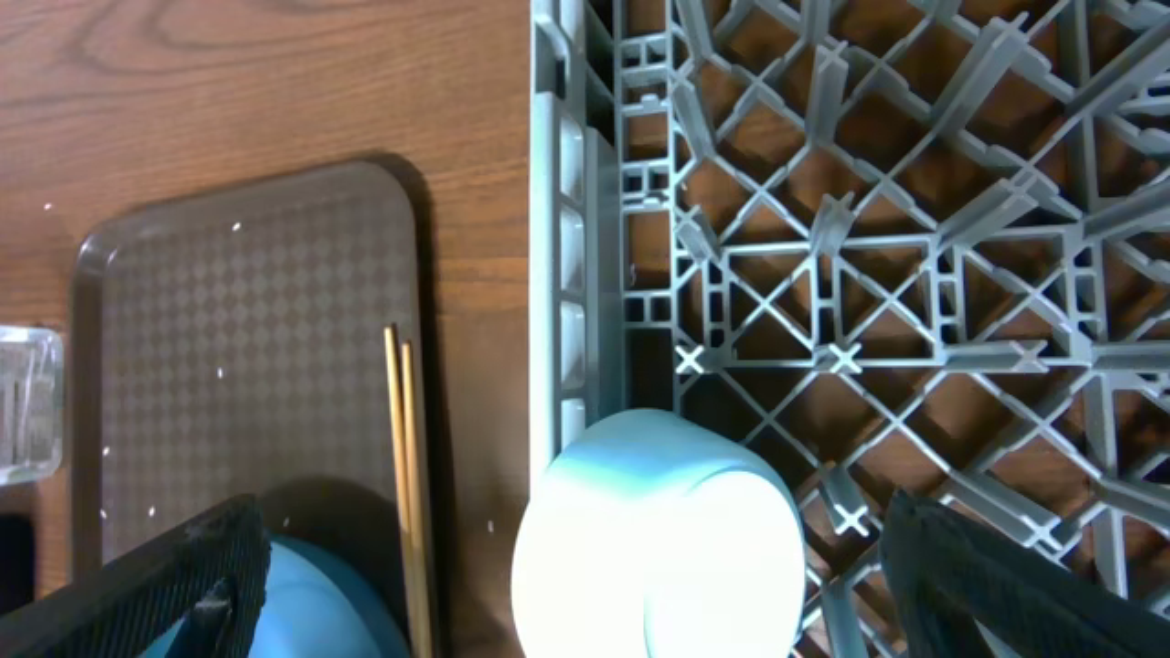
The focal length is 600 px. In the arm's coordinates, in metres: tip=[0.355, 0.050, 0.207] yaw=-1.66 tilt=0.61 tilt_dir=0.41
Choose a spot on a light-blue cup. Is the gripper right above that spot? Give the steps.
Light-blue cup: pixel (660, 558)
Where the gripper would land: (686, 458)
Offset right in the image ≈ -0.005 m
Offset up in the image ≈ -0.030 m
Image right, in the arm's axes = (cos(yaw), sin(yaw)) = (cos(-1.66), sin(-1.66)) = (-0.089, -0.996)
Image up, in the arm's axes = (-sin(yaw), cos(yaw)) = (0.996, -0.089)
Move = offset right × image right + offset up × image up = -0.005 × (-0.089, -0.996) + (-0.030) × (0.996, -0.089) = (-0.029, 0.008) m
New position = tip + move = (0.355, 0.050) + (-0.029, 0.008) = (0.326, 0.058) m
Length of the move = √((-0.029)² + 0.008²) = 0.030 m
Lined up (within 0.02 m)? 0.030 ≥ 0.02, so no
